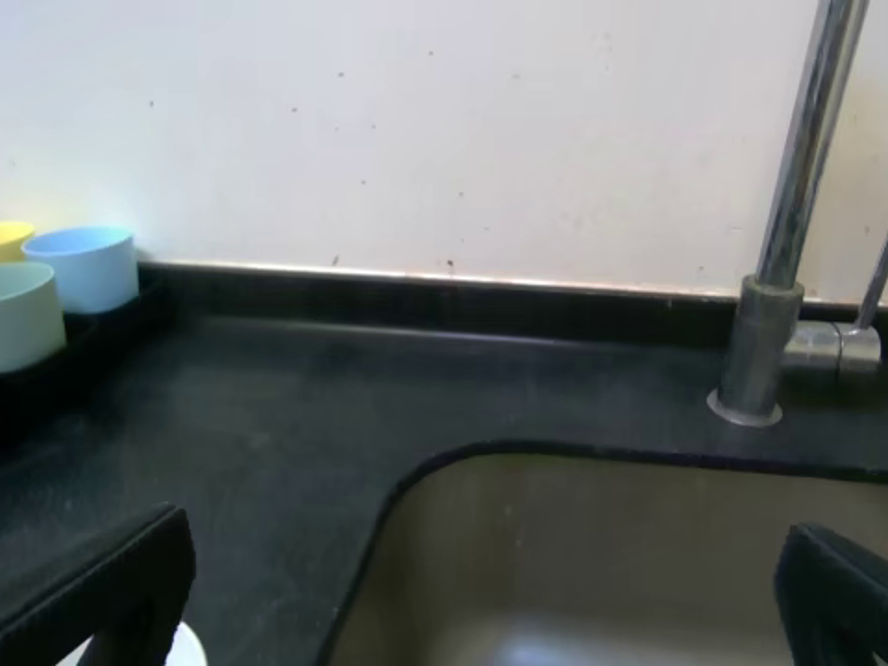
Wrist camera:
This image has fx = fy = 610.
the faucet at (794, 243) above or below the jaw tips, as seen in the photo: above
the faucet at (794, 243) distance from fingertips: 13.2 inches
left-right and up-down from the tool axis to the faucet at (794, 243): right by 7.0 inches, down by 1.9 inches
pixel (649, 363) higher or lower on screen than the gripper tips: higher
